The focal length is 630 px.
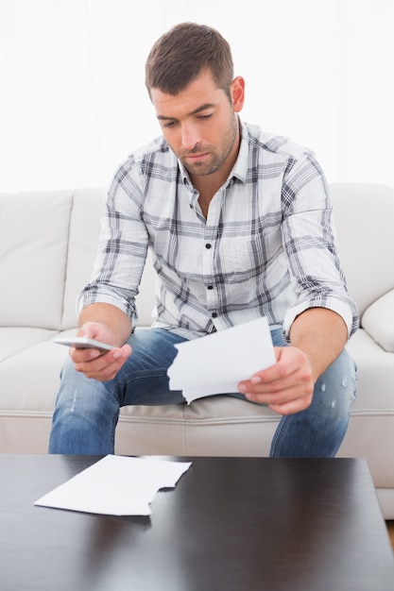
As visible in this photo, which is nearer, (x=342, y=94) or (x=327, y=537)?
(x=327, y=537)

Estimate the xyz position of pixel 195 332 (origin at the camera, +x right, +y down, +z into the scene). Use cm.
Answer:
(0, 9, 154)

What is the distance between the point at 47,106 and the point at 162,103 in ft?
5.46

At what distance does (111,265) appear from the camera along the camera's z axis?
1.48 metres

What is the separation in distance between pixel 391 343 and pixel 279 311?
11.2 inches

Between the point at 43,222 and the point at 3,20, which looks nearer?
the point at 43,222

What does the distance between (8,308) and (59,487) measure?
1.36 m

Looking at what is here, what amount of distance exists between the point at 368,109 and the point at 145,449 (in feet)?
5.64

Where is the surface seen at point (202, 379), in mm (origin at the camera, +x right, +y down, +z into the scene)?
(8, 117, 875)

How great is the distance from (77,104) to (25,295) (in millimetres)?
1045

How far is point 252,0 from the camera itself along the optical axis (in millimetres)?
2543

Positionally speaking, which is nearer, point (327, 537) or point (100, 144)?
point (327, 537)

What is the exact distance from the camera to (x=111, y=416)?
1.22 m

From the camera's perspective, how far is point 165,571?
2.15ft

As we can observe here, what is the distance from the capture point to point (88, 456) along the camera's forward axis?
3.31ft

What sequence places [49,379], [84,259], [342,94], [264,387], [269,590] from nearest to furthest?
[269,590] < [264,387] < [49,379] < [84,259] < [342,94]

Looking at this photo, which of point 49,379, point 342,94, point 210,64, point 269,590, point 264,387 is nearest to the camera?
point 269,590

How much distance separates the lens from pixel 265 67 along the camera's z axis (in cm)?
256

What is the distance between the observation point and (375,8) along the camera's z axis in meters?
2.46

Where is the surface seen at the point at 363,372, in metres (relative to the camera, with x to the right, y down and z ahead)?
(0.38, 0.18, 1.44)

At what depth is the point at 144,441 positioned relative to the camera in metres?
1.46

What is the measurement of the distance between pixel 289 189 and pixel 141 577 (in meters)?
0.95

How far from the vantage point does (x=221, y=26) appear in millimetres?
2568
